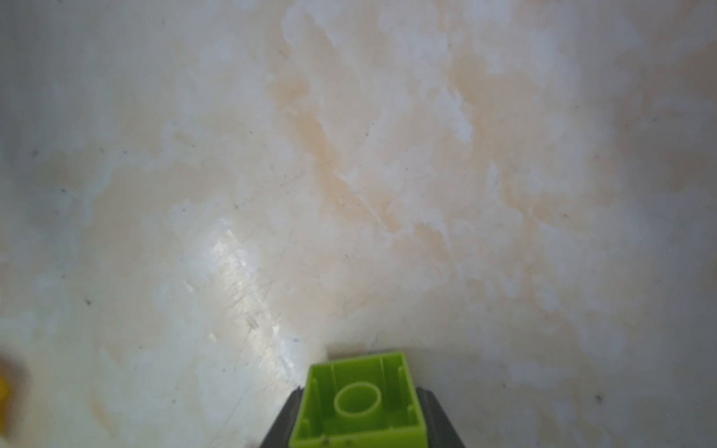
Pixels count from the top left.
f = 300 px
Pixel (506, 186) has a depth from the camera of 8.9 cm.
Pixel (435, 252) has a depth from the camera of 9.3 cm.
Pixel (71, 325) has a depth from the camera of 12.1 cm.
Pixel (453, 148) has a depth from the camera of 9.1 cm.
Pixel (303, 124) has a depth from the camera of 9.9 cm.
